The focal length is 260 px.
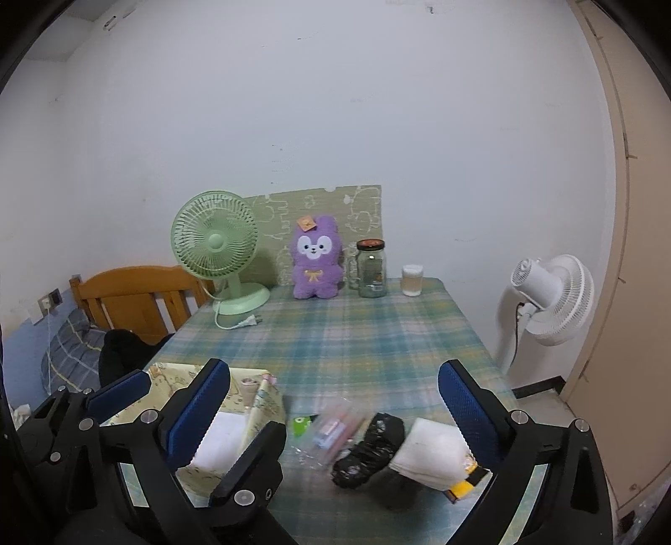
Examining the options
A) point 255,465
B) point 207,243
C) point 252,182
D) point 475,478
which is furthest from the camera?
point 252,182

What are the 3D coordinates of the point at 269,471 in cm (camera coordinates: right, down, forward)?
(-2.6, 7.4, 8.4)

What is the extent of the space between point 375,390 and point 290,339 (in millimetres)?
225

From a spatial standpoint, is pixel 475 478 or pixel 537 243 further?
pixel 537 243

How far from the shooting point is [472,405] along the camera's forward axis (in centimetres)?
7.7

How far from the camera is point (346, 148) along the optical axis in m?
0.629

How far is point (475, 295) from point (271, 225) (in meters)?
0.697

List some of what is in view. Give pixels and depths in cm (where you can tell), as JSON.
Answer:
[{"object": "white tissue pack", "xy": [432, 455], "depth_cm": 20.9}, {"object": "green pack", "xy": [303, 426]}, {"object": "clear pouch", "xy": [331, 432]}, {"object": "yellow patterned fabric box", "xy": [260, 398], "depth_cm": 26.3}, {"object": "purple plush", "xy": [315, 264], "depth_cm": 66.5}]

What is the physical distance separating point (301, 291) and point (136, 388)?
1.869 ft

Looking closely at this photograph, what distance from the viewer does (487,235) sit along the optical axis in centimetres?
69.6

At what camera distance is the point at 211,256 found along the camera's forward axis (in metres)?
0.547

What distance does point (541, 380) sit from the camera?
95.8 centimetres

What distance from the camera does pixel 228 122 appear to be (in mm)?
599

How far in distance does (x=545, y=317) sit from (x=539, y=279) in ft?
0.409

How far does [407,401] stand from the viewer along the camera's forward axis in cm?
35.2

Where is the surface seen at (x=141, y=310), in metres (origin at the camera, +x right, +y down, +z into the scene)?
(-0.796, 0.088, 0.851)

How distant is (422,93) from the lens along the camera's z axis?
0.537m

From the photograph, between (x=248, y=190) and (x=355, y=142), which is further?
(x=248, y=190)
